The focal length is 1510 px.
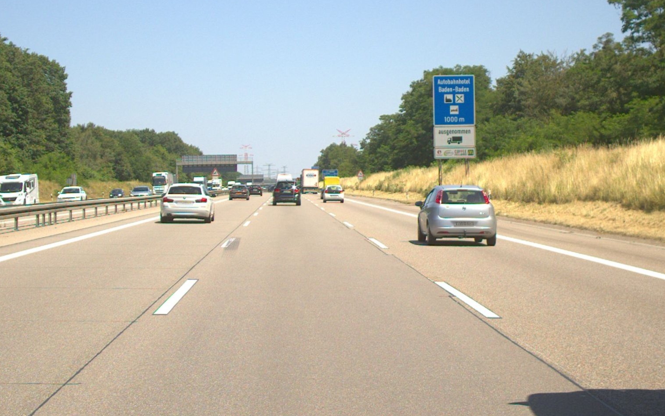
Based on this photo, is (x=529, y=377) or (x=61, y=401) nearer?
(x=61, y=401)

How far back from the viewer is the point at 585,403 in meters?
10.6

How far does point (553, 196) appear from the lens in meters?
72.0

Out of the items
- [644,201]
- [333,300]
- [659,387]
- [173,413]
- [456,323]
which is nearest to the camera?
[173,413]

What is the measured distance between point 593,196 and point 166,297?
44.3m

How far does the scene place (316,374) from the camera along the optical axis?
39.5 feet

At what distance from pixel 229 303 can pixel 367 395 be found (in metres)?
8.06

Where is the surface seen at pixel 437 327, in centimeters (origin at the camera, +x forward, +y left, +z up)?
(1580, -110, -124)

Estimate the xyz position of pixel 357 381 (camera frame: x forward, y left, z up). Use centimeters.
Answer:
(1166, -20, -133)

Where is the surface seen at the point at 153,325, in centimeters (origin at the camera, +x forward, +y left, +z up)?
(1594, 190, -123)

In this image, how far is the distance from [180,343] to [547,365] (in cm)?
354

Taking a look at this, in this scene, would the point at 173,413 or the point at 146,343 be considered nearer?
the point at 173,413

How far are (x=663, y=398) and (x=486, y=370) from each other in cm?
177

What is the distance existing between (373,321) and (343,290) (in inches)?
180

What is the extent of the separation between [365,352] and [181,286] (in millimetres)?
8544

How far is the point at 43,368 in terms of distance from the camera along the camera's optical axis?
12.2m

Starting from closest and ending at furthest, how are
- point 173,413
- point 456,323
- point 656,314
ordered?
1. point 173,413
2. point 456,323
3. point 656,314

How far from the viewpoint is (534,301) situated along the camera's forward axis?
1970cm

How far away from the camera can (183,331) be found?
1524 centimetres

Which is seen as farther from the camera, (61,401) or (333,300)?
(333,300)

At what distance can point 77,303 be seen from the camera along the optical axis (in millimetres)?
18530

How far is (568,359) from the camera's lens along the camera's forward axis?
13214 mm

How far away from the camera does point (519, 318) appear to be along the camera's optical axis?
17.2 m
